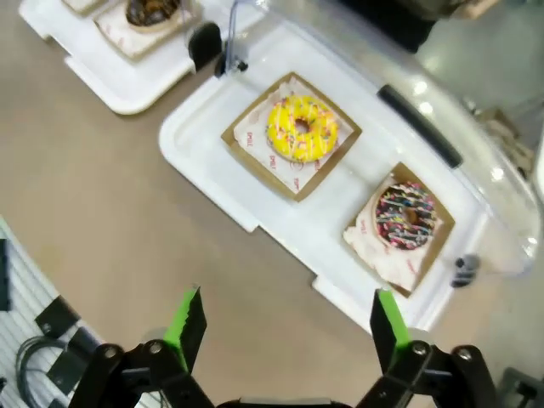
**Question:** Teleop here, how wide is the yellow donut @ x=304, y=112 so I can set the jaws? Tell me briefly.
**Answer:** 0.092 meters or so.

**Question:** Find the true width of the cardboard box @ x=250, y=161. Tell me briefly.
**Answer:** Just about 0.136 meters.

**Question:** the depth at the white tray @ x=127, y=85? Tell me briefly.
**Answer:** The depth is 0.386 meters.

